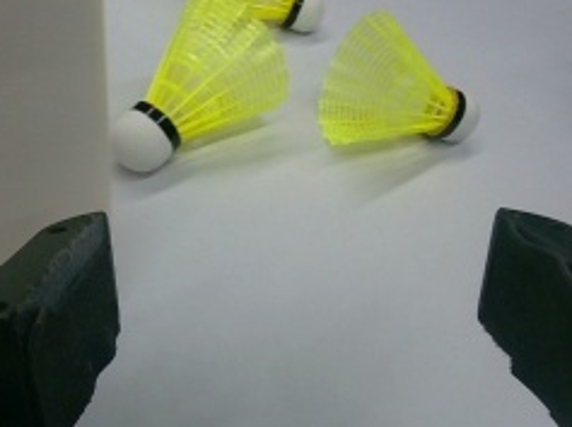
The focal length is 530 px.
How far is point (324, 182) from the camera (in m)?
0.26
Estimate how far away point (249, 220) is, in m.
0.23
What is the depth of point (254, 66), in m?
0.23
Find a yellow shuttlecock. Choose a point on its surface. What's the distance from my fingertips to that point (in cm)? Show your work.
Where the fingertips would meet: at (309, 274), depth ≈ 11.2 cm
Yellow shuttlecock: at (384, 97), depth ≈ 26.7 cm
Forward = object depth − fingertip depth = 26.7 − 11.2 = 15.5 cm
Right of the fingertips ≈ 5.2 cm
Down from the fingertips ≈ -8.8 cm
Straight-line distance = √(forward² + right² + down²) = √(15.5² + 5.2² + (-8.8)²) = 18.6 cm
